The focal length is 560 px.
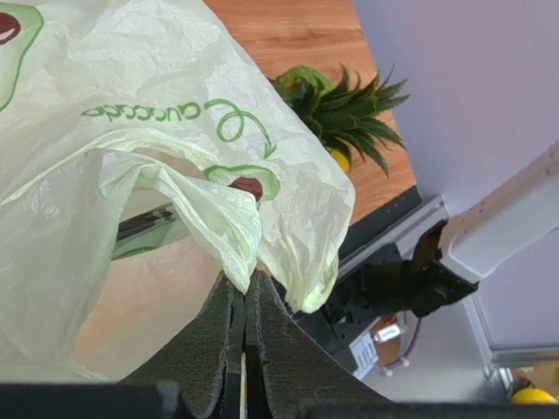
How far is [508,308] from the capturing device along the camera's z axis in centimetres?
95.0

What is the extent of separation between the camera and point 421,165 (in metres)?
0.96

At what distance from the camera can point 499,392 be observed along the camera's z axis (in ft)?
3.15

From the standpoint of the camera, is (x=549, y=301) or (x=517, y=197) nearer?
(x=517, y=197)

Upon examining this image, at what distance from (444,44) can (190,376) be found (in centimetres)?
89.9

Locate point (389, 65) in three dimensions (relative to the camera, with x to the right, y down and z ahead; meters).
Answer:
(0.182, -0.240, 0.948)

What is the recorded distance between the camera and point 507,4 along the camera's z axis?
2.712 feet

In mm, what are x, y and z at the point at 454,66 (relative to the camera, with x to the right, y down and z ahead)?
(271, -223, 892)

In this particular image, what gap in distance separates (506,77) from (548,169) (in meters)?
0.41

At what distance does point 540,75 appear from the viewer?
2.708ft

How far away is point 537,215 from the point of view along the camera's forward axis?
51.8cm

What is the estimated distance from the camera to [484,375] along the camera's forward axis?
93.6 cm

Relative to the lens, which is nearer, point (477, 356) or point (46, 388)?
point (46, 388)

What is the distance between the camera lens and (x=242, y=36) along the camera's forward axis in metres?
0.66

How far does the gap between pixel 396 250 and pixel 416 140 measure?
0.796ft

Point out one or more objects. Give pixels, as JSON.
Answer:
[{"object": "plastic bag", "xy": [12, 196]}]

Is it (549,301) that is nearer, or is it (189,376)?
(189,376)

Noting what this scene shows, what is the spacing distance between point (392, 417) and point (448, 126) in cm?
93.9
